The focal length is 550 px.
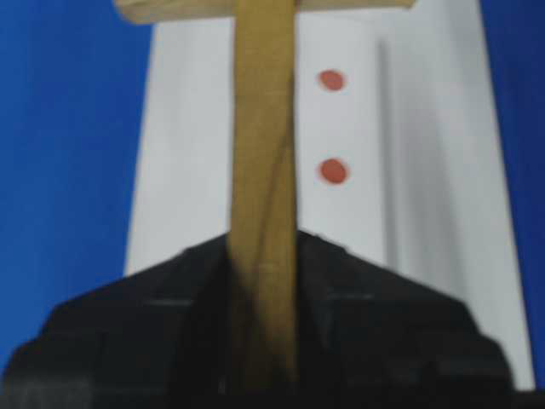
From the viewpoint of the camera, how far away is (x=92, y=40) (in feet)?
1.201

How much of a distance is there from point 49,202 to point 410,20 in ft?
0.906

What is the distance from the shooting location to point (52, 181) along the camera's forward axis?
327mm

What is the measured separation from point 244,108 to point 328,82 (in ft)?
0.745

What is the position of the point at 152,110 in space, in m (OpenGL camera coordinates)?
(-0.074, 0.065, -0.351)

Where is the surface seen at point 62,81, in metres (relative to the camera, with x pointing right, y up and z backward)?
(-0.131, 0.083, -0.352)

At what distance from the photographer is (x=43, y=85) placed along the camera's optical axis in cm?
34.9

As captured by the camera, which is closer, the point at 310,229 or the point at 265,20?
the point at 265,20

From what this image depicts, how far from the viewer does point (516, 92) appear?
382mm

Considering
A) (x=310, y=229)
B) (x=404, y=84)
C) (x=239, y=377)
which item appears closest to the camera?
(x=239, y=377)

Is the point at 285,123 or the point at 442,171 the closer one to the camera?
the point at 285,123

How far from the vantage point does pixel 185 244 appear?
319mm

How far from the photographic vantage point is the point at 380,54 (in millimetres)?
385

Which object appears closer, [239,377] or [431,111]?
[239,377]

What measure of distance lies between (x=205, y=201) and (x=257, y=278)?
0.668 ft

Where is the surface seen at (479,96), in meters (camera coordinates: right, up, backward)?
(0.144, 0.079, -0.379)

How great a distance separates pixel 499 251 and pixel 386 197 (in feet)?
0.247

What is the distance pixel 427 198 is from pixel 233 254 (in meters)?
0.239

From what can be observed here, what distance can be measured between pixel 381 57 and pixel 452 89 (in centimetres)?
5.3

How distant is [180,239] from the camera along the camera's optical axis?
0.320 metres

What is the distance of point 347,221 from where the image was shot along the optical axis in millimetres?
316

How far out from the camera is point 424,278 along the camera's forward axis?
0.325 meters

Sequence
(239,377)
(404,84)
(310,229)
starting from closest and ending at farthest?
(239,377)
(310,229)
(404,84)
